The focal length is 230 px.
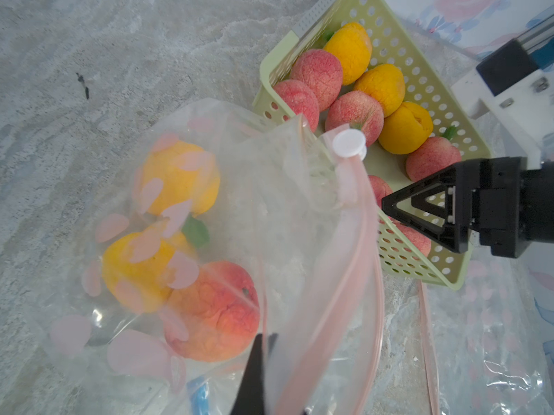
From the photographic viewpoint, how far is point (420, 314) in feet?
1.136

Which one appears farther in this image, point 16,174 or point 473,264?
point 473,264

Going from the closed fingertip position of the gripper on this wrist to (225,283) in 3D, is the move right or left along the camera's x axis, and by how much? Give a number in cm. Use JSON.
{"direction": "left", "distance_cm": 3.1}

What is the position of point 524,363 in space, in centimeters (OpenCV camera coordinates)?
(45.4, 26.9, 43.9)

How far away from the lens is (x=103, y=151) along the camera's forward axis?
20.1 cm

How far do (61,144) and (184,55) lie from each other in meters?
0.144

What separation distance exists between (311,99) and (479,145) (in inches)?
10.35

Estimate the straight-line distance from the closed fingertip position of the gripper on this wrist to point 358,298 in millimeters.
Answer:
42

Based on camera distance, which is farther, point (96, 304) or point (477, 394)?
point (477, 394)

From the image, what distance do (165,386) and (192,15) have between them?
350 millimetres

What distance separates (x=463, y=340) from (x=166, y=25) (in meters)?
0.572

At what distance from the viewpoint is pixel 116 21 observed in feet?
0.732

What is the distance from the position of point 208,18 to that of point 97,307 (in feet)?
0.987

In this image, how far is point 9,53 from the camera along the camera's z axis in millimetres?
183

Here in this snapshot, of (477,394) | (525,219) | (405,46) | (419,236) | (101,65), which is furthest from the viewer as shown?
(477,394)

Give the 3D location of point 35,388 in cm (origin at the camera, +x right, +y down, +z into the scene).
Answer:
(-17.5, 12.3, 15.9)

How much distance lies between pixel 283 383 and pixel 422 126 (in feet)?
1.147

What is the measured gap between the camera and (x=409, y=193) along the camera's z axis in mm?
223

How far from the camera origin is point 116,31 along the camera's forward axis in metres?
0.222

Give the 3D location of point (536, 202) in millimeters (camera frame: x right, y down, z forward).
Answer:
(182, -3, 170)

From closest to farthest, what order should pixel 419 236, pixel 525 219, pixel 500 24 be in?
pixel 525 219, pixel 419 236, pixel 500 24

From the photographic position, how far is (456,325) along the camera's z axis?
1.226 ft

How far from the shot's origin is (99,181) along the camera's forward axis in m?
0.197

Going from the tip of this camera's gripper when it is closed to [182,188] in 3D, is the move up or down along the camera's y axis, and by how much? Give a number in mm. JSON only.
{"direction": "up", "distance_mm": 65}

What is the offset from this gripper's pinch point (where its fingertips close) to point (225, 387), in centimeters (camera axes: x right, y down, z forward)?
(-4.4, 10.5, 11.8)

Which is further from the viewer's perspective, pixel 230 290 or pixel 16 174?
pixel 16 174

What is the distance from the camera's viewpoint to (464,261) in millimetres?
271
